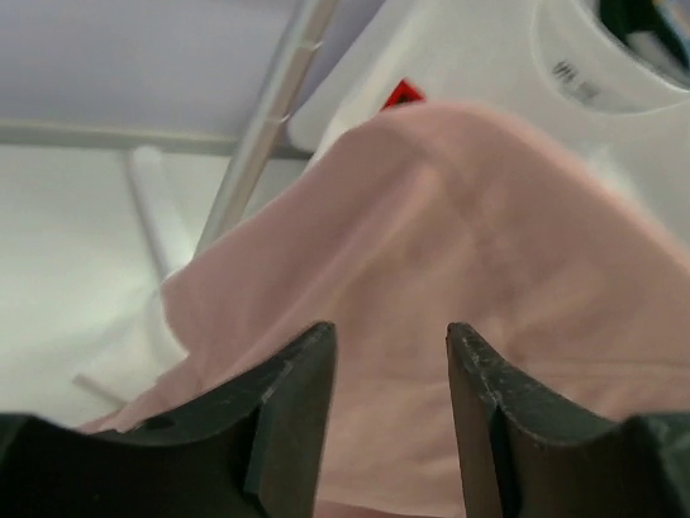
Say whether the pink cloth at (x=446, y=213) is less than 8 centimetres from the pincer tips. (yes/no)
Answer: yes
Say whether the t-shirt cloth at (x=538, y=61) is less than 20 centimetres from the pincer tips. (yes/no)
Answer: no
